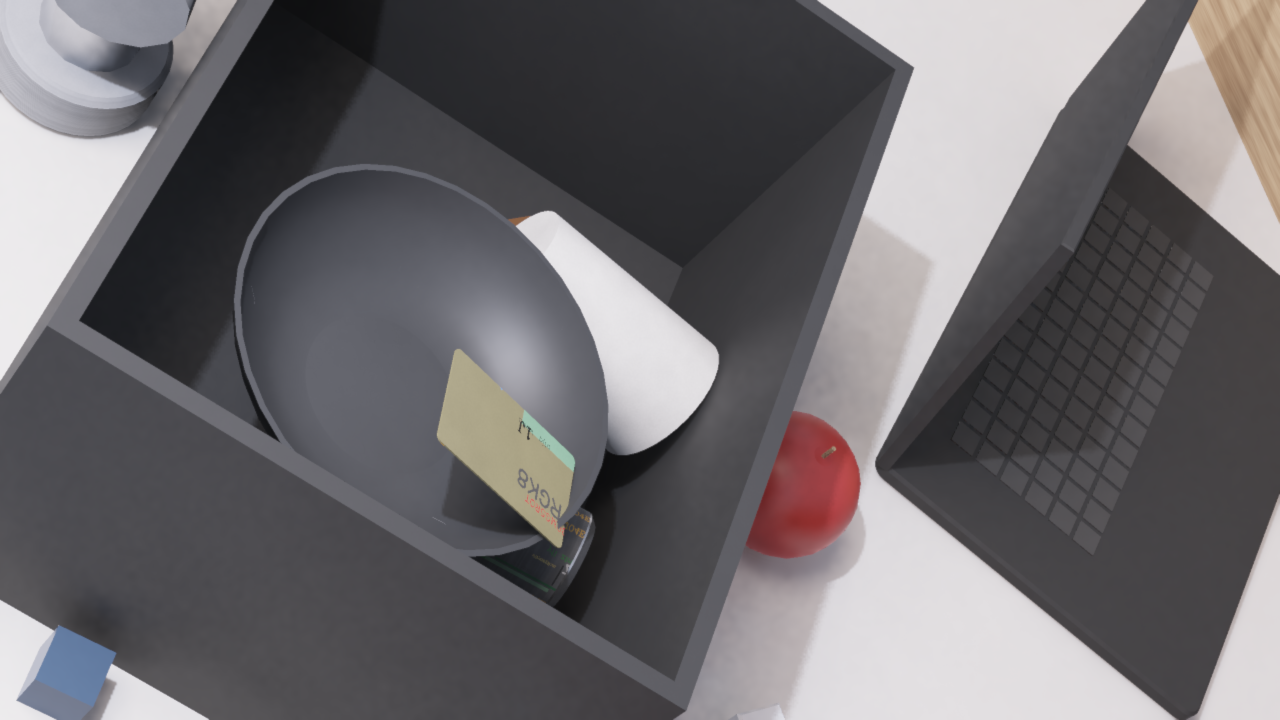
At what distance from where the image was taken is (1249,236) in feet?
5.55

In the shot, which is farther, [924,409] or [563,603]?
[924,409]

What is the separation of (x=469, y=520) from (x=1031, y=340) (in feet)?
1.72

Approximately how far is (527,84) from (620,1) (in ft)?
0.30

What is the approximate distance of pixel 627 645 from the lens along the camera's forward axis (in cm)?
110.9

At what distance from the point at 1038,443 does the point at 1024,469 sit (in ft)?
0.08

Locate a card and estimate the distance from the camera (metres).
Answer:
[506, 447], 1.093 metres

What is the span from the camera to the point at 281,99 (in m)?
1.33

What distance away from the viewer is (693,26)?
50.32 inches

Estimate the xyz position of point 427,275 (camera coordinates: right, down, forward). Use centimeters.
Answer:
(-10.0, -4.0, 116.8)

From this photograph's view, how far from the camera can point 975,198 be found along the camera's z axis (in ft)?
5.17

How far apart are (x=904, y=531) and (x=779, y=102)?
0.27m

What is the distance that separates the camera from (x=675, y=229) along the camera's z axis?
1399 mm

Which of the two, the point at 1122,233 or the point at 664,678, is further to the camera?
the point at 1122,233

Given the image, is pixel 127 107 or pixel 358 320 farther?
pixel 127 107

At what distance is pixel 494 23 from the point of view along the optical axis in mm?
1321

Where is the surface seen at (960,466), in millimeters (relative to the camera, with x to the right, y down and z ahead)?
(187, 62, 1448)

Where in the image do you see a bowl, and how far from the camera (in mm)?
(388, 331), 1151 mm

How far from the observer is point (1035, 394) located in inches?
59.20
